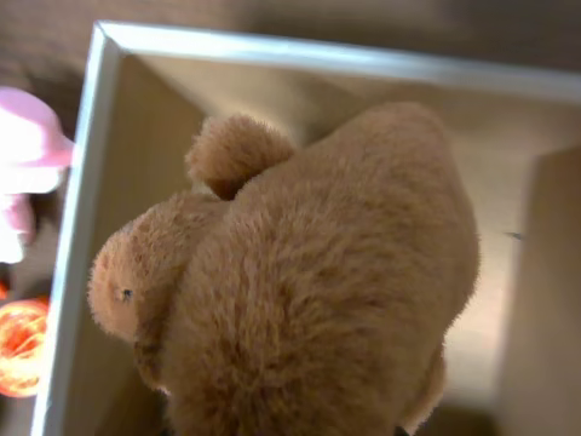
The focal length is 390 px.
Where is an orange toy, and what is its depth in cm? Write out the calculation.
Location: (12, 332)
Edge pixels: (3, 394), (14, 302)
Size in the image = √((14 - 3)² + (394 - 302)²) = 93 px
Real size ≈ 5.1 cm
Distance from the camera = focal length × real size / size in the image = 390 × 5.1 / 93 = 21.4 cm
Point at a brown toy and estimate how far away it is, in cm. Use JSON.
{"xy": [281, 290], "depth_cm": 5.6}
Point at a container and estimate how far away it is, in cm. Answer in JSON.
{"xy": [580, 155], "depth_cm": 16.5}
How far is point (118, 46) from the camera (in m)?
0.133
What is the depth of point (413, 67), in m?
0.121
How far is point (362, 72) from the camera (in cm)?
12.5
